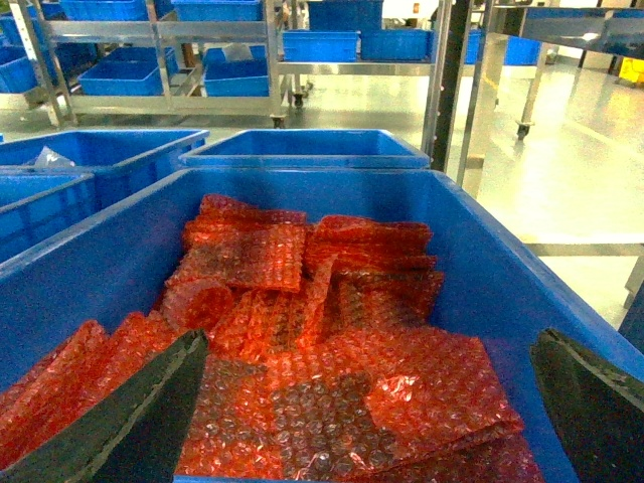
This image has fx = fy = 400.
Answer this for the image: the point at (x=465, y=428) closer to the camera than the point at (x=69, y=336)?
Yes
Answer this for the image: the point at (x=560, y=325) closer to the camera than the point at (x=507, y=271)?
Yes
Answer this for the image: the point at (x=566, y=355) closer to the camera than the point at (x=122, y=443)?
No
how far away is the point at (x=96, y=202) from the camera in this shot
Roughly 0.524 meters from the viewpoint.
Q: distance between the point at (x=560, y=325) and the point at (x=507, y=271)?
About 0.071 meters apart.
